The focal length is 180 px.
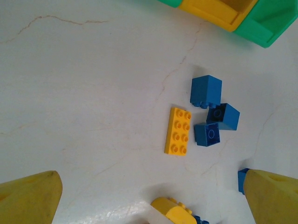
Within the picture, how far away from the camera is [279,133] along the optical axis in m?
0.45

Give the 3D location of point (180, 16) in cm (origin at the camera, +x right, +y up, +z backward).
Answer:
(4.7, 14.4, -27.5)

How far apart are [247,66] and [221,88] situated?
152 mm

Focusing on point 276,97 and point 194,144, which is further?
point 276,97

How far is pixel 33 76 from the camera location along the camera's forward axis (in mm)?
168

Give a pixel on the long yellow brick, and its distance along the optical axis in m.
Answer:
[178, 131], 0.252 m

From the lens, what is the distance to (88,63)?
0.20m

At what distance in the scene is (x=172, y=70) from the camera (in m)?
0.26

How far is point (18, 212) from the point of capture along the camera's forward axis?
6.5 centimetres

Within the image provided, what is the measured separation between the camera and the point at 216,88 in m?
0.27

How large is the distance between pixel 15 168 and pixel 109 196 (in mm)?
97

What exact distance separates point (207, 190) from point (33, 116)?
268 millimetres

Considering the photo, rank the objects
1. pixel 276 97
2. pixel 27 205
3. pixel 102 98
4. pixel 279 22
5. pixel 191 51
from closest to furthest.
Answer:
pixel 27 205, pixel 102 98, pixel 191 51, pixel 279 22, pixel 276 97

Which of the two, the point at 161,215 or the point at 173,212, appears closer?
the point at 173,212

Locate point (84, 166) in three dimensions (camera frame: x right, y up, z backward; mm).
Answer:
(-68, -57, -191)

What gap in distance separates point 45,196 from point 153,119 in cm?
17.1

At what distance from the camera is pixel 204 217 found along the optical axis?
0.947 feet

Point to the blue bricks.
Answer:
(206, 91)

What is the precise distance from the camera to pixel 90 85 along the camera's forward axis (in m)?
0.20
